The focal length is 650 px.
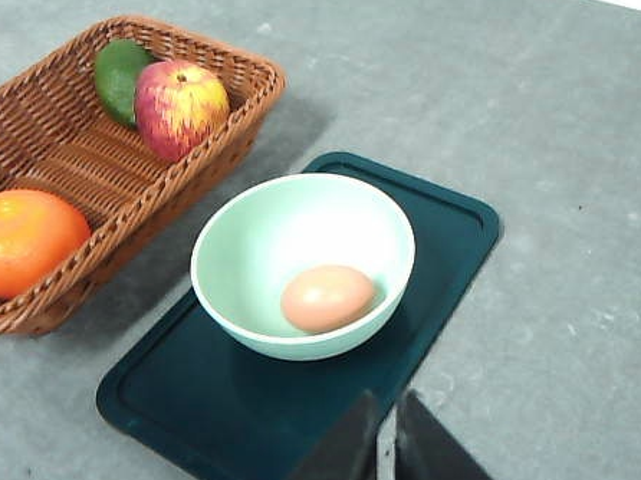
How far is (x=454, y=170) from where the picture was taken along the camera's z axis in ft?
1.687

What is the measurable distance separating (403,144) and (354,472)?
0.468m

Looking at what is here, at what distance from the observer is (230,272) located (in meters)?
0.426

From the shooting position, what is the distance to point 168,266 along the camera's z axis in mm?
481

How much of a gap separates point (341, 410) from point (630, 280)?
21.6 centimetres

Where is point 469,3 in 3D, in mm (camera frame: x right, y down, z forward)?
(155, -246, 673)

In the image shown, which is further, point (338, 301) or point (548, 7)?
point (548, 7)

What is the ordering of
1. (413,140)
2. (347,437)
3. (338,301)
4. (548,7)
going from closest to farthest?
1. (347,437)
2. (338,301)
3. (413,140)
4. (548,7)

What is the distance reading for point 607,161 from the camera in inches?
19.78

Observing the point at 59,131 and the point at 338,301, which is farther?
the point at 59,131

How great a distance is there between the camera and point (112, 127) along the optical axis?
1.900 feet

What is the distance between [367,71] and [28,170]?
11.86 inches

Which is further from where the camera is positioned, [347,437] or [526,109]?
[526,109]

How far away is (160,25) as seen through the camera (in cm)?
56.7

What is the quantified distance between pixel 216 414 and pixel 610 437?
23.1 cm

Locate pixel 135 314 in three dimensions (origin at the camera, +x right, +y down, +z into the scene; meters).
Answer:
(-0.124, 0.050, 0.455)

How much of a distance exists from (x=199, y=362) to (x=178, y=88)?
20.2cm

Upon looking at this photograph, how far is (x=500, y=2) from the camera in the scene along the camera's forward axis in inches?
26.38

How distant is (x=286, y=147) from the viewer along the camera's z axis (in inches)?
21.79

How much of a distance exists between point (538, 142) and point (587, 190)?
63 millimetres

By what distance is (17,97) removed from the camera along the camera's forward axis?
0.534 metres

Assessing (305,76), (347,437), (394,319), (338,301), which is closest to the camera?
(347,437)

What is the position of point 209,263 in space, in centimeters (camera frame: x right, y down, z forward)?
(-6.8, 1.5, 41.0)
